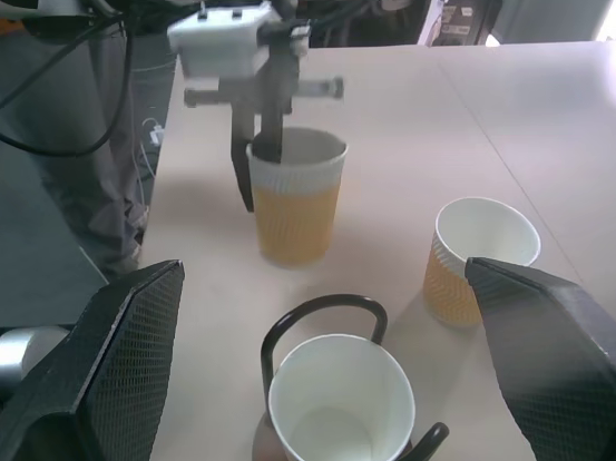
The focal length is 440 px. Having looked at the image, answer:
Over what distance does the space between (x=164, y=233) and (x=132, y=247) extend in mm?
871

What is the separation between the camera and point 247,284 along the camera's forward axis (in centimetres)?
37.1

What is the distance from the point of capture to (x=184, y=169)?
474 millimetres

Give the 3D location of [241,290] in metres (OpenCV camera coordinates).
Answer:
(-0.056, 0.050, 0.367)

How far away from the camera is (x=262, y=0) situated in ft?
0.856

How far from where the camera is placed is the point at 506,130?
560 millimetres

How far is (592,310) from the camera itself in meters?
0.072

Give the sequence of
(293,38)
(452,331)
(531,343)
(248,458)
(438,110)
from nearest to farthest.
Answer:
(531,343) → (293,38) → (248,458) → (452,331) → (438,110)

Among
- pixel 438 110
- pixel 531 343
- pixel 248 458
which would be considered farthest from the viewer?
pixel 438 110

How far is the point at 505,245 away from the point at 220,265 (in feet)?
0.756

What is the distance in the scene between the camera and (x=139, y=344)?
73mm

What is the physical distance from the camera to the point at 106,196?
103.5 centimetres

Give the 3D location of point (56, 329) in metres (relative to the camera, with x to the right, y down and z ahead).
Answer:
(-0.267, 0.105, 0.449)

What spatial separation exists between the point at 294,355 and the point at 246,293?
0.136m

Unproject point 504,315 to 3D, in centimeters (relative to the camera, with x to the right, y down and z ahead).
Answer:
(3.8, 1.7, 8.8)

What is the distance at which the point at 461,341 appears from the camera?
0.347 metres

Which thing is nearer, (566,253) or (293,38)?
(293,38)

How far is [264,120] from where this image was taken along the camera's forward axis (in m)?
0.287

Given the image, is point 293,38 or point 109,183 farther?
point 109,183

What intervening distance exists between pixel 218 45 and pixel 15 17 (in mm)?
216

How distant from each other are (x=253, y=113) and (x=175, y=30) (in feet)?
0.309

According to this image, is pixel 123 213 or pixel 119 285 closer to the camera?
pixel 119 285

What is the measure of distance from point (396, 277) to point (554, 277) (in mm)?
306
